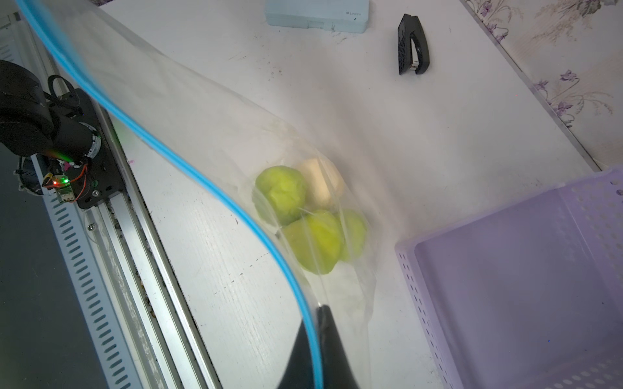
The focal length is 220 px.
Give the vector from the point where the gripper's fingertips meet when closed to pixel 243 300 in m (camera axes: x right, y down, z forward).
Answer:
(-0.108, 0.104, 0.243)

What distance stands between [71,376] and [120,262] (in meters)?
0.151

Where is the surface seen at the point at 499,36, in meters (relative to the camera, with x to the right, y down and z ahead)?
(0.404, -0.318, 0.472)

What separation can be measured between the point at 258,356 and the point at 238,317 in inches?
2.36

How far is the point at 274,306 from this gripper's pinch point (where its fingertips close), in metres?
0.273

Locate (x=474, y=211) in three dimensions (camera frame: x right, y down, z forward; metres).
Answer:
(0.275, 0.029, 0.371)

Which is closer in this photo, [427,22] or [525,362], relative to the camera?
[525,362]

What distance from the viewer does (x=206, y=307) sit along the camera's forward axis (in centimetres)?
33.5

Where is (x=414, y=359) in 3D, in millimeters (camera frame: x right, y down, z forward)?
(152, 232, 325)

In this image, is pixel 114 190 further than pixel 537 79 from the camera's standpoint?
No

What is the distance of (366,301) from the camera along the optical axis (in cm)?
33.7

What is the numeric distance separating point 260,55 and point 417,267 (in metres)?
0.456

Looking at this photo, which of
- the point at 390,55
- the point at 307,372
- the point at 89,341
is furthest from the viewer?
the point at 390,55

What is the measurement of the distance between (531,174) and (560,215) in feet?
0.250

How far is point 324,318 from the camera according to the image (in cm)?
8.4

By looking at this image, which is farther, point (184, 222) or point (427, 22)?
point (427, 22)

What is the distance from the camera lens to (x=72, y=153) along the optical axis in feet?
1.105

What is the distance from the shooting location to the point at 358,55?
429 millimetres

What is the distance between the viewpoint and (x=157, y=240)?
35.7cm

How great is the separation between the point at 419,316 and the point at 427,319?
1.2 centimetres

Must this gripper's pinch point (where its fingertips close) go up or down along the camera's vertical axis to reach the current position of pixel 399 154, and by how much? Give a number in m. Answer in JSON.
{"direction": "up", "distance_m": 0.115}

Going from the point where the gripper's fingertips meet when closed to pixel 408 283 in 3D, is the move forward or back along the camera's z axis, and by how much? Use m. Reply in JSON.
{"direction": "forward", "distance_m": 0.250}

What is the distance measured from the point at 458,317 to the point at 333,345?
0.368 metres

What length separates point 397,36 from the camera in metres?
0.441

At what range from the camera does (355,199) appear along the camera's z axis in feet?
1.214

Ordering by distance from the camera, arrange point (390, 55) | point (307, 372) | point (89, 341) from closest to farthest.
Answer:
point (307, 372) → point (89, 341) → point (390, 55)

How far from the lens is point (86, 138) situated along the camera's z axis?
1.144ft
